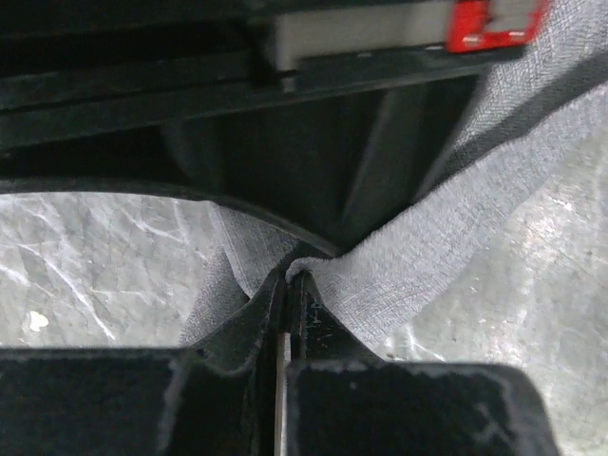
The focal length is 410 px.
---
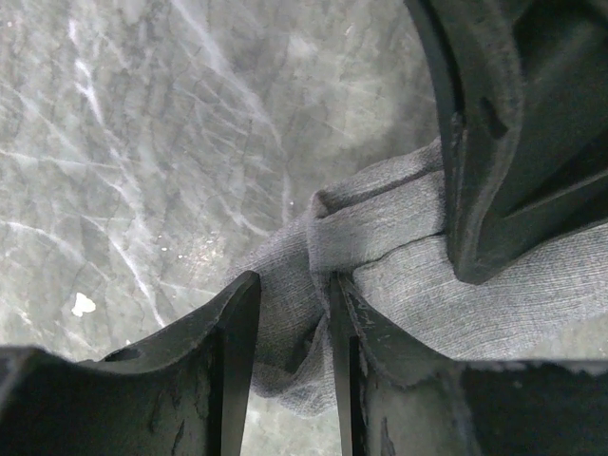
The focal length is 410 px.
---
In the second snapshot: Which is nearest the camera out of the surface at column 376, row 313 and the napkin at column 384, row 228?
The surface at column 376, row 313
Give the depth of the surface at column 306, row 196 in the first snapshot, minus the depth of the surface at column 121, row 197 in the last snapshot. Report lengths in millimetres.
-75 millimetres
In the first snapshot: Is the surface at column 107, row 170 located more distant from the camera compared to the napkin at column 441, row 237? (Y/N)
N
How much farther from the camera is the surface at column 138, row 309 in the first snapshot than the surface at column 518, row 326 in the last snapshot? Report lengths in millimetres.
65 millimetres
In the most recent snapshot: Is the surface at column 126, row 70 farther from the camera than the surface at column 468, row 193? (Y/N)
Y
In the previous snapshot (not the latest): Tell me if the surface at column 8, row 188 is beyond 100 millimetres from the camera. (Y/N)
N
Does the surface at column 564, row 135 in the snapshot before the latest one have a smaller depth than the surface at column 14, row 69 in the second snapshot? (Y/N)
Y
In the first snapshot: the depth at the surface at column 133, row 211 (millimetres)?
194 millimetres
